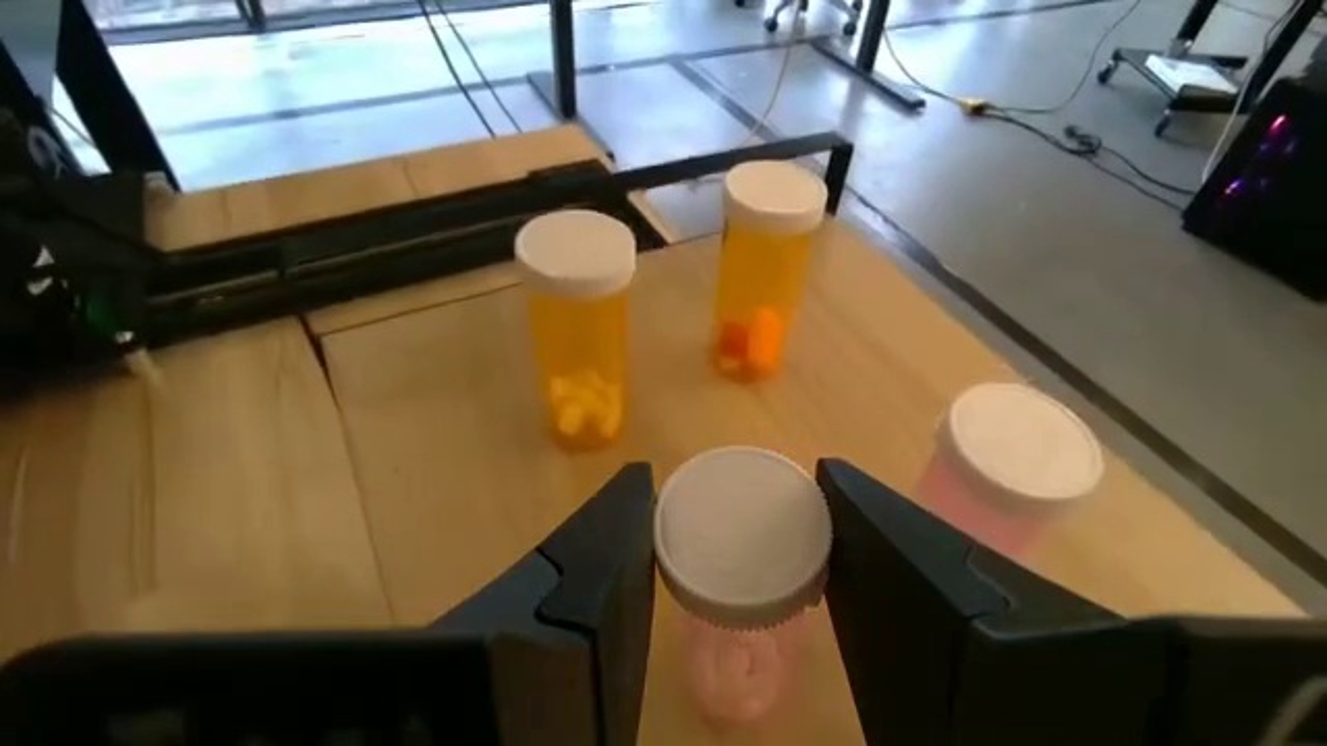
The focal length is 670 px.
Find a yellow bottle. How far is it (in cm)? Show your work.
Position in the image: (573, 245)
Edge pixels: (534, 338), (627, 319)
Apparent size = √((627 - 534)² + (338 - 319)²) = 95 px
Real size ≈ 2.3 cm
Distance = focal length × real size / apparent size = 670 × 2.3 / 95 = 16.2 cm
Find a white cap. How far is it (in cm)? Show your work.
Position in the image: (743, 535)
Edge pixels: (743, 448), (743, 626)
Apparent size = 626 - 448 = 178 px
Real size ≈ 2.6 cm
Distance = focal length × real size / apparent size = 670 × 2.6 / 178 = 9.8 cm
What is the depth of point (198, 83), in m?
2.544
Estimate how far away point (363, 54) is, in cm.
283.0
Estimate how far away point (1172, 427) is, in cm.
159.4
